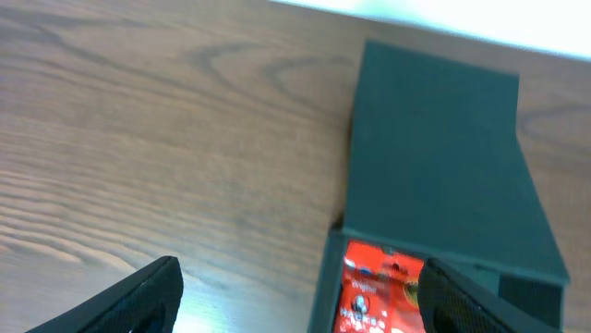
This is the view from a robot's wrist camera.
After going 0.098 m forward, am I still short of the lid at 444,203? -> Yes.
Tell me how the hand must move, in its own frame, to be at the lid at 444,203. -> Right: 0.142 m, down: 0.086 m, forward: 0.173 m.
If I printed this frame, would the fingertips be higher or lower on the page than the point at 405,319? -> Higher.
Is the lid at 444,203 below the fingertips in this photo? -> No.
